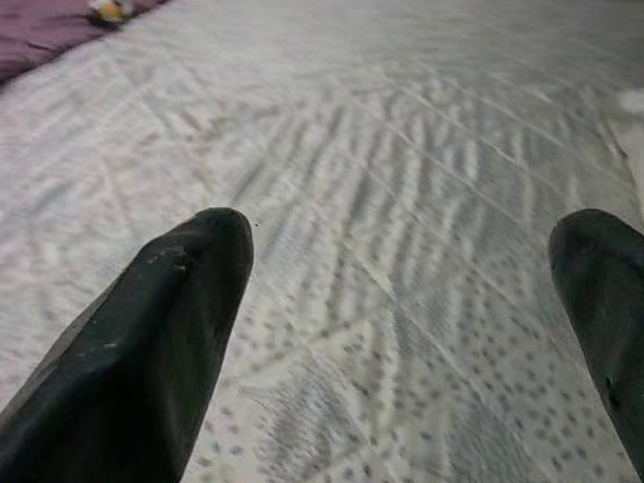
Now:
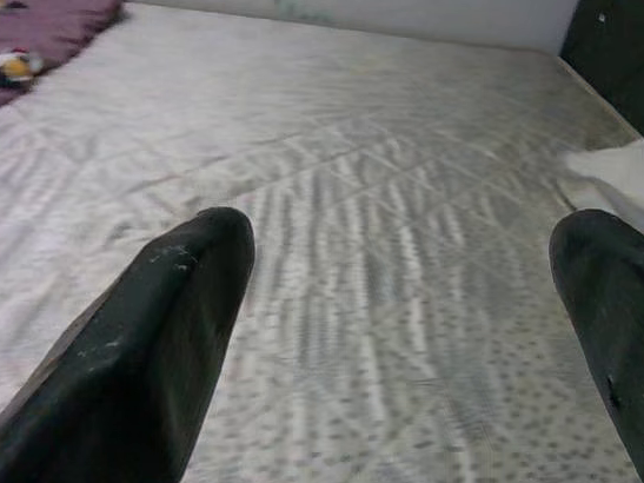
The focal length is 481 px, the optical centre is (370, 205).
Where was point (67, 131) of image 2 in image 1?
[136, 60]
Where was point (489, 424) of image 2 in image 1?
[431, 343]
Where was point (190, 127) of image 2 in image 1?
[240, 61]
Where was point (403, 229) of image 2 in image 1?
[413, 159]
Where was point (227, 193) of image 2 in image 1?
[251, 116]
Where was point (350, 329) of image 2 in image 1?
[320, 238]
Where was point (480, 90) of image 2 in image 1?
[558, 37]
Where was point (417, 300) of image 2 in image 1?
[400, 223]
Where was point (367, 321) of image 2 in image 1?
[341, 233]
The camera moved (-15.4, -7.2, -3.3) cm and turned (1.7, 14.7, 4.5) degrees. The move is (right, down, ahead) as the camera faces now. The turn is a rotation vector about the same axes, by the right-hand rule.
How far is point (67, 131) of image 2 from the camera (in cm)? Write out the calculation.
In image 1: (136, 60)
Lens distortion: small
Corrected for the turn = (136, 60) rotated by (-1.7, -14.7, -4.5) degrees = (-53, 77)
Disparity in x = -53 - 67 = -120 px
Pixels from centre = -53 - 370 = -423 px
Depth = (focal length × move right - pixels from centre × move ahead) / disparity = (481 × (-15.4) - (-423) × (-3.3)) / (-120) = (-7407.4 - 1395.9) / (-120) = -8803.3 / (-120) = 73.4 cm
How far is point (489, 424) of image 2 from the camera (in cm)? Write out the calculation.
In image 1: (431, 343)
Lens distortion: small
Corrected for the turn = (431, 343) rotated by (-1.7, -14.7, -4.5) degrees = (318, 358)
Disparity in x = 318 - 489 = -171 px
Pixels from centre = 318 - 370 = -52 px
Depth = (focal length × move right - pixels from centre × move ahead) / disparity = (481 × (-15.4) - (-52) × (-3.3)) / (-171) = (-7407.4 - 171.6) / (-171) = -7579 / (-171) = 44.3 cm
